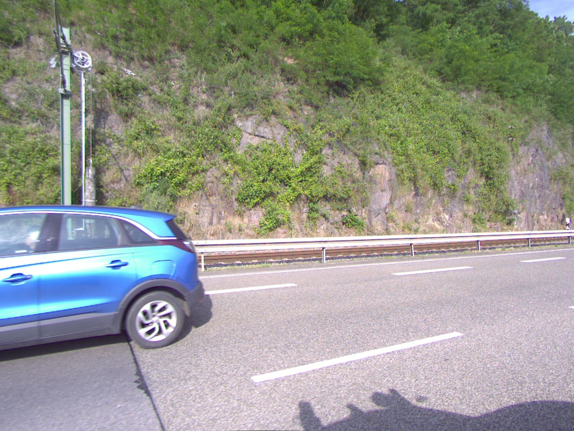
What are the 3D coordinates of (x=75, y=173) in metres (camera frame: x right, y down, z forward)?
(-8.12, -1.54, 13.15)

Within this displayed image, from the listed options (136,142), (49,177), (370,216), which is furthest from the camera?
(370,216)

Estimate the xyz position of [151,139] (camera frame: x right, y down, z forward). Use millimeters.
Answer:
(-5657, -3037, 14439)

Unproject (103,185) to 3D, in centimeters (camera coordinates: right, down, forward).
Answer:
(-729, -115, 1367)

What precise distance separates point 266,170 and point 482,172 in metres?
19.3

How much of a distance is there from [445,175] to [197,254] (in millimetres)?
24335

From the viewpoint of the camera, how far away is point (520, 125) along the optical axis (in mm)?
33793

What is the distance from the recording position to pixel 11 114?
556 inches

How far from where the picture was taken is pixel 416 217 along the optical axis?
2336cm

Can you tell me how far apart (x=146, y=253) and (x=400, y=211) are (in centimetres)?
2097

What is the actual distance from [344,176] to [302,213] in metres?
3.36

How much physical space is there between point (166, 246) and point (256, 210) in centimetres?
1299

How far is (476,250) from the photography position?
13.8m

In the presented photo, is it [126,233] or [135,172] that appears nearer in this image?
[126,233]

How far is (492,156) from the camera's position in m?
28.0

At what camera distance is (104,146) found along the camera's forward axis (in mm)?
13859

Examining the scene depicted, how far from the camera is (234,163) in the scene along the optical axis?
1671cm

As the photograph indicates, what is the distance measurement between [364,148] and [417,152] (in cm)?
463

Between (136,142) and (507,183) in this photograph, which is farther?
(507,183)

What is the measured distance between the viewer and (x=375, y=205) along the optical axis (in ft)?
70.5

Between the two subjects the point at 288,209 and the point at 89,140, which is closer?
the point at 89,140

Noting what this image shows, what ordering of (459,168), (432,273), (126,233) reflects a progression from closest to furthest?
(126,233)
(432,273)
(459,168)

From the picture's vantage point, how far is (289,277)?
7.83m
